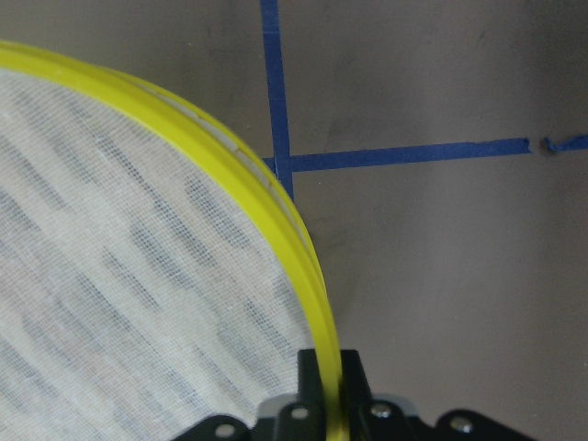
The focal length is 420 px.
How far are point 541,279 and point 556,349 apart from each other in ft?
0.18

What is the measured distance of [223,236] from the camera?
151mm

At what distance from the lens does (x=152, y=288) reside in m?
0.16

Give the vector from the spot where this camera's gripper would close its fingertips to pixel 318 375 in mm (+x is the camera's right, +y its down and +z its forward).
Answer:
(-5, -9, -23)

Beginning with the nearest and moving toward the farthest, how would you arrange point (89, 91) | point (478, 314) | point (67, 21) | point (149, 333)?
point (89, 91), point (149, 333), point (67, 21), point (478, 314)

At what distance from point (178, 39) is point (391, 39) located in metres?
0.12

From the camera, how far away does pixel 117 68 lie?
0.25 metres

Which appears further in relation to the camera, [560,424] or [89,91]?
[560,424]

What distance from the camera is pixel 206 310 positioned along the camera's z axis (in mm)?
160

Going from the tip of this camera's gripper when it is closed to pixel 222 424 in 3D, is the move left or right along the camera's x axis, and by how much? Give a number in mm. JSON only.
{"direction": "left", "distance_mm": 30}

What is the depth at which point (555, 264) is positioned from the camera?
0.28 metres

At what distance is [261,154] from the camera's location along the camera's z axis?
26.1 centimetres

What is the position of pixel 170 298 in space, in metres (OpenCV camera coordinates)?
(-0.048, 0.030, 0.159)

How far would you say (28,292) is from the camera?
15.8 cm

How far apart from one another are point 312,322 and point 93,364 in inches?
3.84

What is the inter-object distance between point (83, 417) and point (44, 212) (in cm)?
8.8

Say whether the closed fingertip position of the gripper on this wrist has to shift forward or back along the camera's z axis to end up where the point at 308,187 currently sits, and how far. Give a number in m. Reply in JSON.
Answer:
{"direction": "forward", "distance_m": 0.107}

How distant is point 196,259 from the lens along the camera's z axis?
0.15 meters

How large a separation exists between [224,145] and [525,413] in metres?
0.30

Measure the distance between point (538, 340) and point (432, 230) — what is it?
0.11 meters

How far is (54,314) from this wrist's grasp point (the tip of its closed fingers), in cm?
10.7

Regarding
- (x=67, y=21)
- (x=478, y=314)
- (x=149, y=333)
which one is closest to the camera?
(x=149, y=333)

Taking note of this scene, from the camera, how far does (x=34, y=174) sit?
14.5 cm

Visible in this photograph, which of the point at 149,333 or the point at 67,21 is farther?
the point at 67,21

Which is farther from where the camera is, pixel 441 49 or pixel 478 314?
pixel 478 314

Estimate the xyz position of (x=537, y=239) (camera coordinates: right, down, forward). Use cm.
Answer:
(15.6, 1.4, 27.8)

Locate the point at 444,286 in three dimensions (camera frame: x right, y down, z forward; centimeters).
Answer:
(9.6, 4.5, 28.1)
